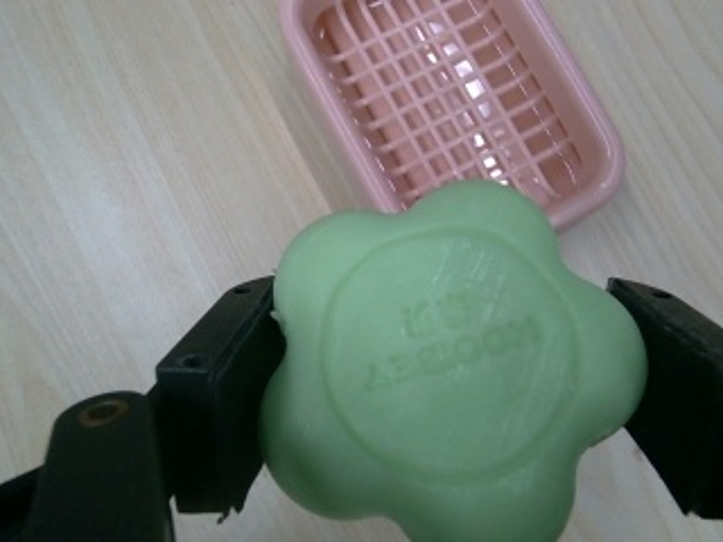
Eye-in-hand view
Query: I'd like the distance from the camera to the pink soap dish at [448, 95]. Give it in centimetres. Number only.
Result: 17.6
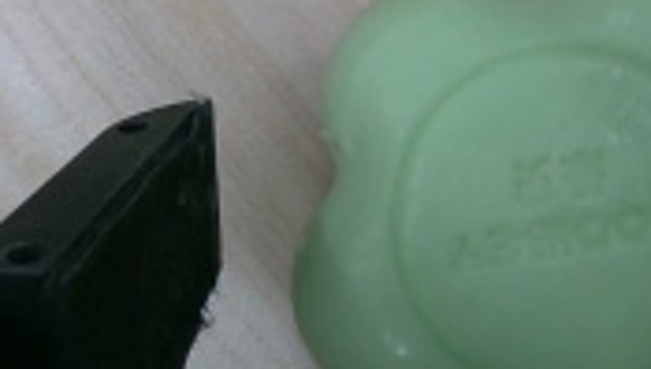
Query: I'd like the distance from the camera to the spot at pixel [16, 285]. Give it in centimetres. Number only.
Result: 6.7
